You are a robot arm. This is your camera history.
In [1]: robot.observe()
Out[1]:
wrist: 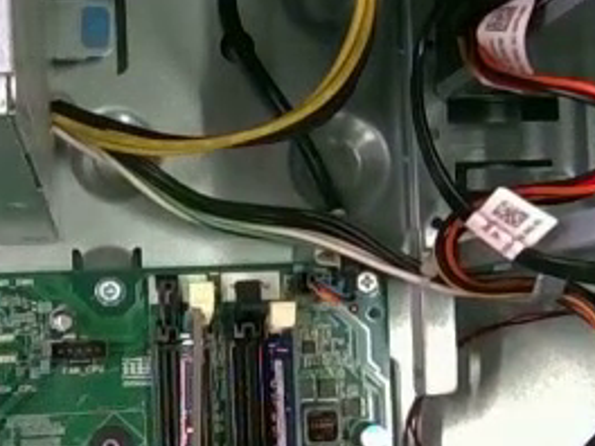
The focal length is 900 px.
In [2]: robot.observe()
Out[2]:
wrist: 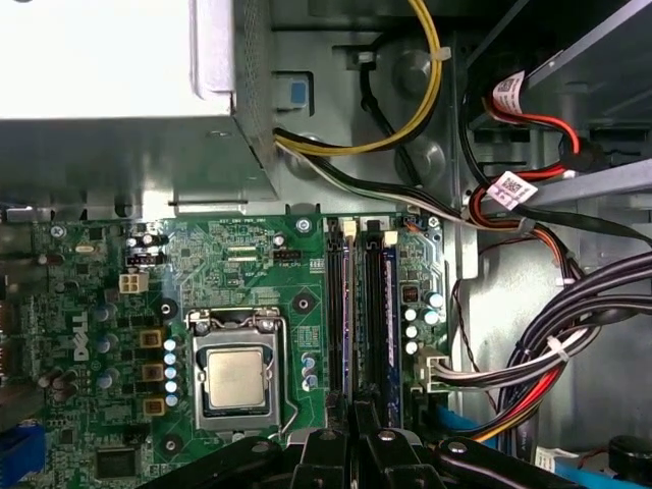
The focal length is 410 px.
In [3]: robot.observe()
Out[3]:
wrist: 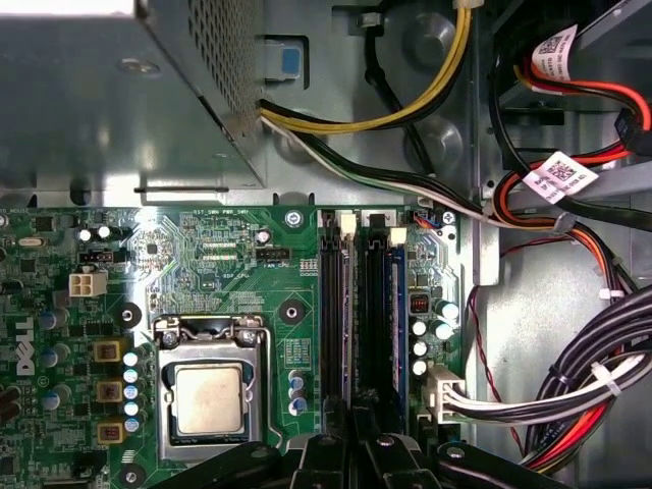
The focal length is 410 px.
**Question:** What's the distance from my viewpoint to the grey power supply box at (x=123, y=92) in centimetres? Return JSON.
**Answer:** {"answer_cm": 6.8}

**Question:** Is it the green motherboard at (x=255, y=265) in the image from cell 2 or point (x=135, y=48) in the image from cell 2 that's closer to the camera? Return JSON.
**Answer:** {"answer": "point (x=135, y=48) in the image from cell 2"}

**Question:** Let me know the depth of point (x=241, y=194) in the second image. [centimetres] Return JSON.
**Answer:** {"answer_cm": 20.4}

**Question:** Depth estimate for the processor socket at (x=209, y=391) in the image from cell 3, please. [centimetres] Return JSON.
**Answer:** {"answer_cm": 18.2}

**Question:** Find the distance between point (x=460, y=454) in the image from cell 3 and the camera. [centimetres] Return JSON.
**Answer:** {"answer_cm": 9.4}

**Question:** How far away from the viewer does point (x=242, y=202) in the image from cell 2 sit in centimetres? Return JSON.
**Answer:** {"answer_cm": 22.7}

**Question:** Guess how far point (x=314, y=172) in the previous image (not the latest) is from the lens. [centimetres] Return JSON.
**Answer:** {"answer_cm": 23.3}

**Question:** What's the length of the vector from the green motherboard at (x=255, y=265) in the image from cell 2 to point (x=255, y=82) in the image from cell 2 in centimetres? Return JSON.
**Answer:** {"answer_cm": 11.6}

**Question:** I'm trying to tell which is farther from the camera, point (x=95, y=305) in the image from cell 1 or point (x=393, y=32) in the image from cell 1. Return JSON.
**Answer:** {"answer": "point (x=393, y=32) in the image from cell 1"}

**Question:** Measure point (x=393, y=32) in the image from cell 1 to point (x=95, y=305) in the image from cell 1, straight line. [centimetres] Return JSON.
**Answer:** {"answer_cm": 12.1}

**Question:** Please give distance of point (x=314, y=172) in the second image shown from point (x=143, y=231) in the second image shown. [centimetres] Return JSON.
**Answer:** {"answer_cm": 10.0}

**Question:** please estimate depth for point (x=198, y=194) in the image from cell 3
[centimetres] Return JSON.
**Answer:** {"answer_cm": 18.9}

